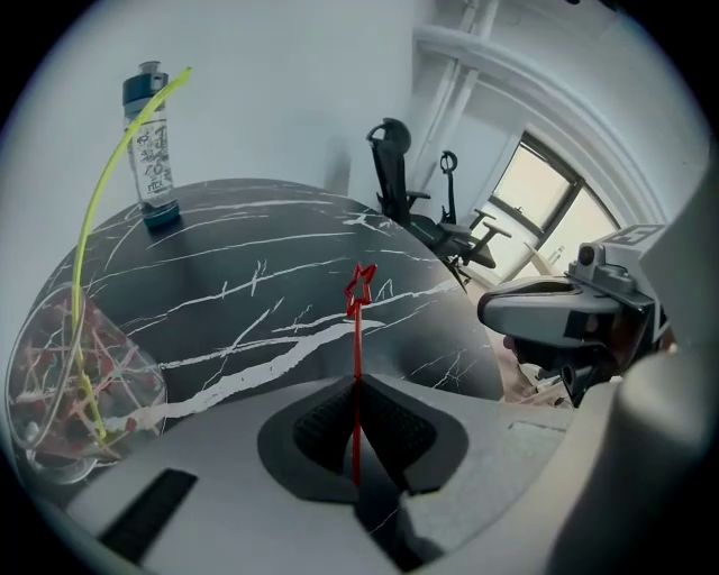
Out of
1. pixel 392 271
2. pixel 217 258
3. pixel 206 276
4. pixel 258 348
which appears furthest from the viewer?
pixel 392 271

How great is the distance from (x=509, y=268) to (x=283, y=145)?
8.993 feet

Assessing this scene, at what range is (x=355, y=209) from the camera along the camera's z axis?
0.38m

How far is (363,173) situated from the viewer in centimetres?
128.9

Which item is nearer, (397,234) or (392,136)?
(397,234)

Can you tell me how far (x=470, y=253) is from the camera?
1.27 metres

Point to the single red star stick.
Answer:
(357,344)

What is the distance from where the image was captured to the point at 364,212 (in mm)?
382

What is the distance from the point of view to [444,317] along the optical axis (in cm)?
20.9

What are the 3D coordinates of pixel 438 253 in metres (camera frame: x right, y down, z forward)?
(0.542, -0.247, 1.072)

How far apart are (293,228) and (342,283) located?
137 mm

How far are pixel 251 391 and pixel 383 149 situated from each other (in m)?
0.97

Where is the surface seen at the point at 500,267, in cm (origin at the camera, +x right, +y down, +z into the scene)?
(193.8, -29.9, 191.2)

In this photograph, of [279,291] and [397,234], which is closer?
[279,291]

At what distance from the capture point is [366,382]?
0.10m

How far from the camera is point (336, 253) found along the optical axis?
23.8cm

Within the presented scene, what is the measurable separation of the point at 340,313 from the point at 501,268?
8.718ft

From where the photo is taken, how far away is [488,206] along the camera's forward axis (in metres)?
1.59
